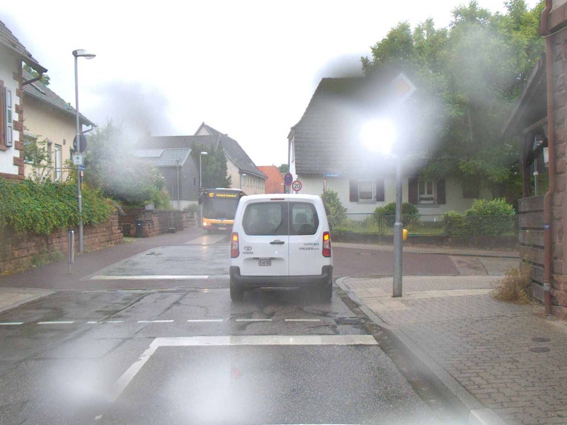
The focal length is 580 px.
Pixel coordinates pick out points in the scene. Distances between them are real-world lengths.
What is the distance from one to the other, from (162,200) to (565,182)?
32.8 meters

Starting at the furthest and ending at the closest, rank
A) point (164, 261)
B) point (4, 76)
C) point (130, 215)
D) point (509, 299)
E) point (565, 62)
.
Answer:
point (130, 215)
point (4, 76)
point (164, 261)
point (509, 299)
point (565, 62)

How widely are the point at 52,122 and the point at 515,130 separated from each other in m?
26.7

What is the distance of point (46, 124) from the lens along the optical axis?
98.3ft

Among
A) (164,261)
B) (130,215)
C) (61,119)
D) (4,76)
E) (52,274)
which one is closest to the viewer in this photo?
(52,274)

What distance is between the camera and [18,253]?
48.0 feet

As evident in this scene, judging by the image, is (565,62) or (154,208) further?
(154,208)

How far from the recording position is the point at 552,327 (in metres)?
6.79

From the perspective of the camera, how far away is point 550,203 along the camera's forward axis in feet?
24.2

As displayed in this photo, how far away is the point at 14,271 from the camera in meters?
14.0

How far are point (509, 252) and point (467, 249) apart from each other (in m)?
1.58

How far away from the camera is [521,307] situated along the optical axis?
8.11 metres

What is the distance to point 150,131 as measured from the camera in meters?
66.3

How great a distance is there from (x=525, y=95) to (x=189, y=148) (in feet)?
191

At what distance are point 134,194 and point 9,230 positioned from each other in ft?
72.2

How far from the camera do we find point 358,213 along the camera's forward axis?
112 ft

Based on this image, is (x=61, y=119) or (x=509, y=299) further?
(x=61, y=119)

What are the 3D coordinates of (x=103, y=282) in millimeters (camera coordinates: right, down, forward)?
(-4047, 1496, 13199)

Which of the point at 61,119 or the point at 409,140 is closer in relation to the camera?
the point at 61,119

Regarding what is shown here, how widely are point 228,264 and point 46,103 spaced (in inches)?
864

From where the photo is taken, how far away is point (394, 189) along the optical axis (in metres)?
34.3

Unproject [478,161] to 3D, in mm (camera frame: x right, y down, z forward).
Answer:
(9311, -2310, 27513)

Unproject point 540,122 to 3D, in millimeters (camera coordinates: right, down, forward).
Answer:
(3781, -1264, 8457)
